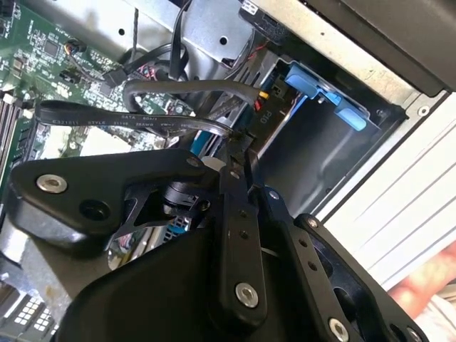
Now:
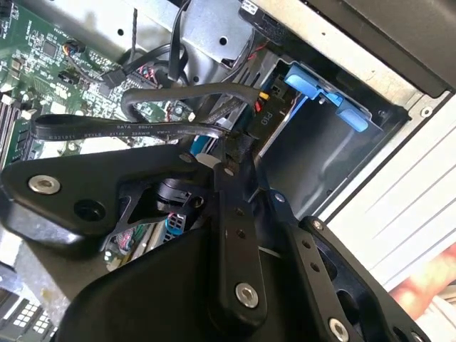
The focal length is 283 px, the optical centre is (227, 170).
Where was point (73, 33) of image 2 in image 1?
[75, 33]
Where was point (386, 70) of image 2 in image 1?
[384, 70]
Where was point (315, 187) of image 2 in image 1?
[315, 186]
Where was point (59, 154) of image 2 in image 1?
[60, 153]
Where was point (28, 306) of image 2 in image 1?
[29, 303]
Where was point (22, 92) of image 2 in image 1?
[23, 92]
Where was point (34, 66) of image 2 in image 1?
[36, 65]
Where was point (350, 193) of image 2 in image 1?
[348, 191]
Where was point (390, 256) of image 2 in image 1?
[389, 255]
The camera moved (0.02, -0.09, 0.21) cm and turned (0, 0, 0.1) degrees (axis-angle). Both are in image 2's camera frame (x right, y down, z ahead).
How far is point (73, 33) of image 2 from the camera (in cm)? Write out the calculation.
Same point in image 1: (75, 33)
Lens distortion: small
With the camera's turn undone = (75, 33) rotated by (0, 0, -0.1) degrees = (75, 33)
Disparity in x = 75 - 73 = 2 px, too small to triangulate
Estimated depth ≈ 26.8 cm
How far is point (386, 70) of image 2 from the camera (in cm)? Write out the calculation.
Same point in image 1: (384, 70)
Lens distortion: small
With the camera's turn undone = (384, 70) rotated by (0, 0, -0.1) degrees = (384, 70)
Disparity in x = 384 - 386 = -2 px, too small to triangulate
Estimated depth ≈ 12.3 cm
